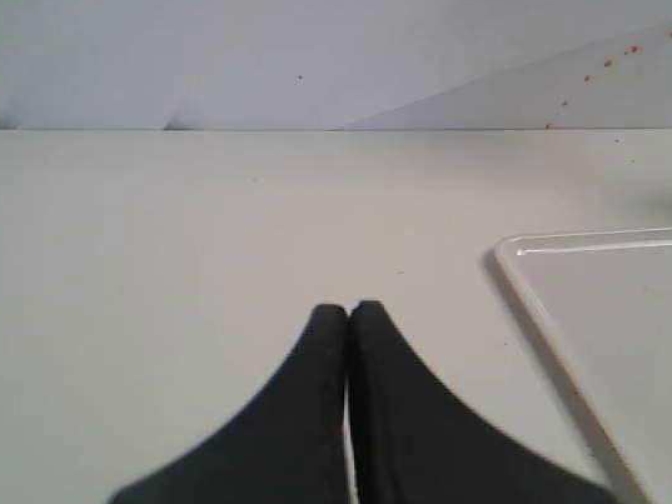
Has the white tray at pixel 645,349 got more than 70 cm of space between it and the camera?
nope
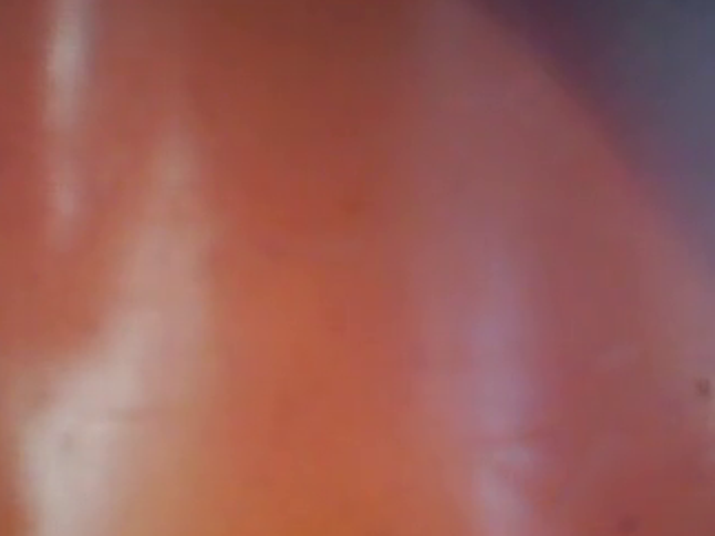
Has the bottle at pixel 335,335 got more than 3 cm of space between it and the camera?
yep
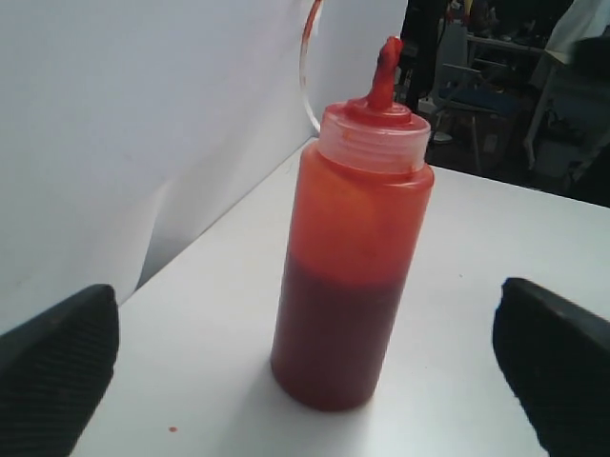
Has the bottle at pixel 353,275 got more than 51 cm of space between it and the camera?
nope
